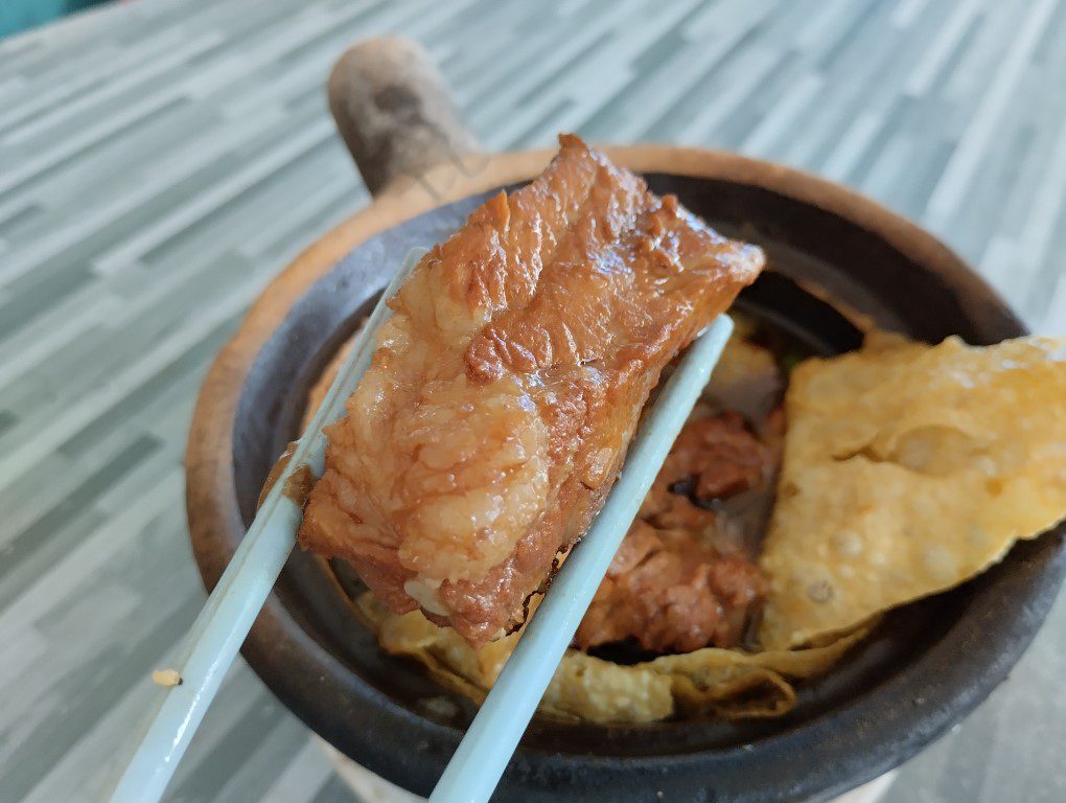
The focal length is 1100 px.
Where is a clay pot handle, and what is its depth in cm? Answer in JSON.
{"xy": [395, 112], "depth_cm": 28.5}
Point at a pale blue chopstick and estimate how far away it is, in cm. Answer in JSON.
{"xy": [244, 586], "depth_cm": 17.1}
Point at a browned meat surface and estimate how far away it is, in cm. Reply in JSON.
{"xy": [513, 388], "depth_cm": 17.5}
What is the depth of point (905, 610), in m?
0.22
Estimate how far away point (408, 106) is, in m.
0.29
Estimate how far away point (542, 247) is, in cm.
19.6
